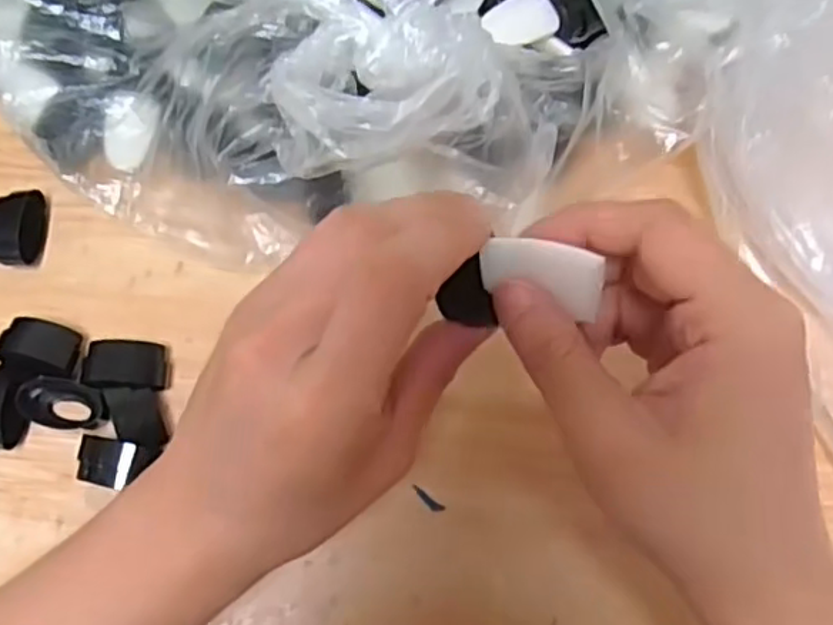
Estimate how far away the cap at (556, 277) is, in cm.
23.4
